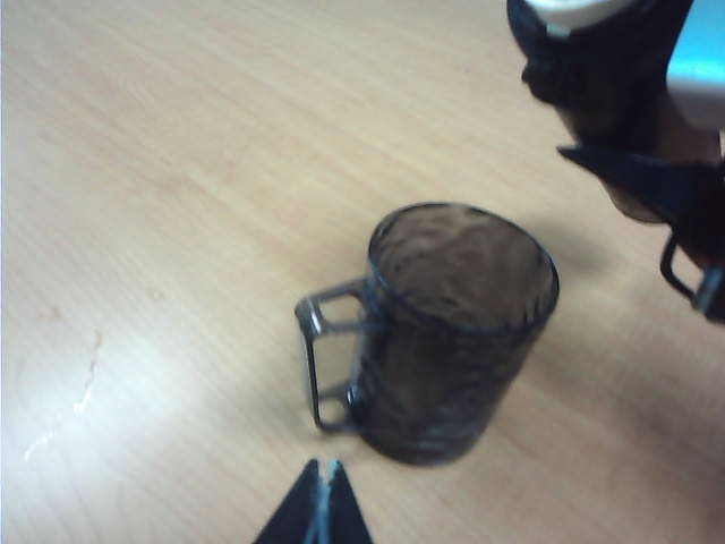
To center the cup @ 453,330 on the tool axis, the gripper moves 1 in to the right and 1 in down.
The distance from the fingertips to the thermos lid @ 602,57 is 6 in.
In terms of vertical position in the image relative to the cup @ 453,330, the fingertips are further down.
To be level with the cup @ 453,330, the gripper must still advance 3 in.
